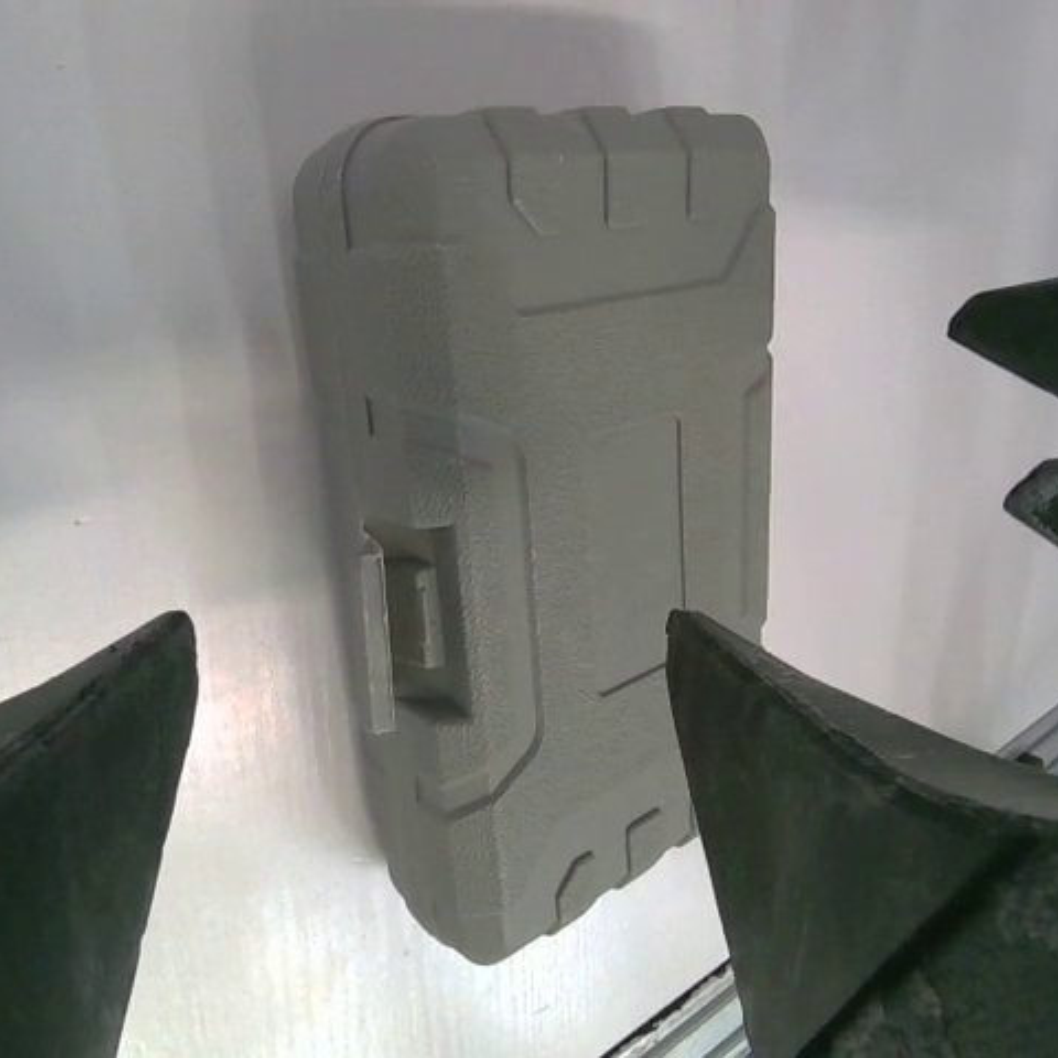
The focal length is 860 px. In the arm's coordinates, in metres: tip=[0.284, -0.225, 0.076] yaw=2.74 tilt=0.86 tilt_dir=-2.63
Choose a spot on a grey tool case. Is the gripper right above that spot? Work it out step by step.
Grey tool case: pixel (536, 292)
Spot straight below the gripper: (270, 558)
Error right in the image ≈ 0.038 m
Error up in the image ≈ 0.059 m
Image right, in the arm's axes = (cos(yaw), sin(yaw)) = (cos(2.74), sin(2.74)) = (-0.920, 0.391)
Image up, in the arm's axes = (-sin(yaw), cos(yaw)) = (-0.391, -0.920)
Move = error right × image right + error up × image up = 0.038 × (-0.920, 0.391) + 0.059 × (-0.391, -0.920) = (-0.058, -0.039) m
New position = tip + move = (0.284, -0.225) + (-0.058, -0.039) = (0.226, -0.264) m
Length of the move = √((-0.058)² + (-0.039)²) = 0.070 m
Lined up (within 0.02 m)? 0.070 ≥ 0.02, so no
